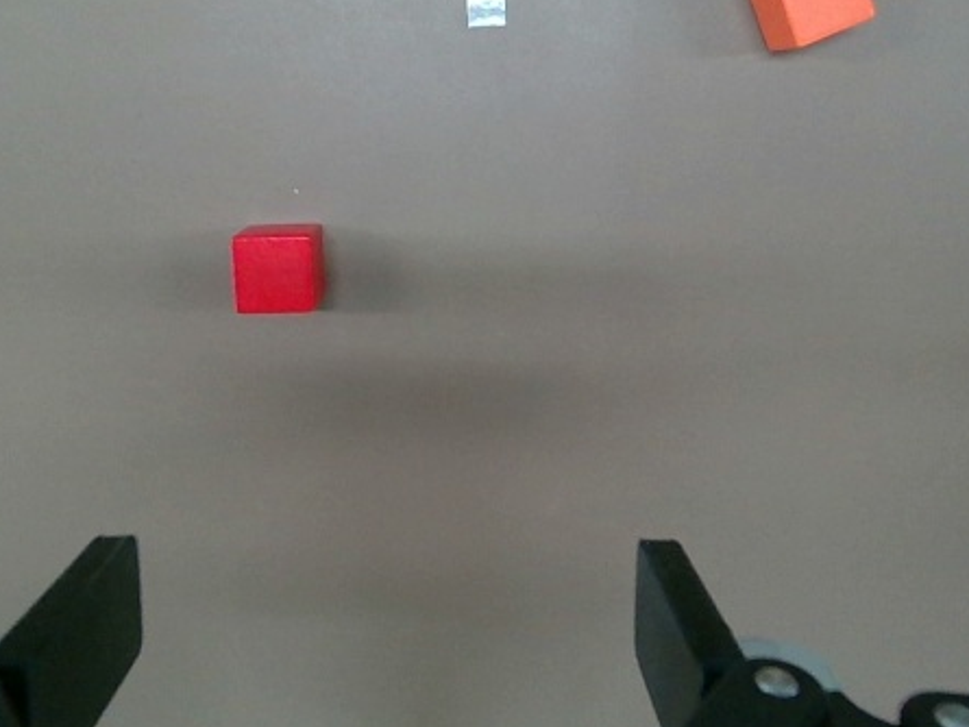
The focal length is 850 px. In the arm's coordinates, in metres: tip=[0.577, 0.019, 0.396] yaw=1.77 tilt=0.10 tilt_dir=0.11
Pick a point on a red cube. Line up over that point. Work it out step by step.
Red cube: at (279, 268)
Spot straight below the gripper: (433, 223)
Offset right in the picture ≈ -0.092 m
Offset up in the picture ≈ -0.018 m
Picture right, in the arm's axes = (cos(yaw), sin(yaw)) = (cos(1.77), sin(1.77)) = (-0.198, 0.980)
Picture up, in the arm's axes = (-sin(yaw), cos(yaw)) = (-0.980, -0.198)
Move = offset right * picture right + offset up * picture up = -0.092 * (-0.198, 0.980) + (-0.018) * (-0.980, -0.198) = (0.036, -0.087) m
Target = tip + move = (0.577, 0.019) + (0.036, -0.087) = (0.613, -0.068) m
Length of the move = sqrt(0.036^2 + (-0.087)^2) = 0.094 m
Lined up before the move (within 0.02 m)? 0.094 >= 0.02, so no
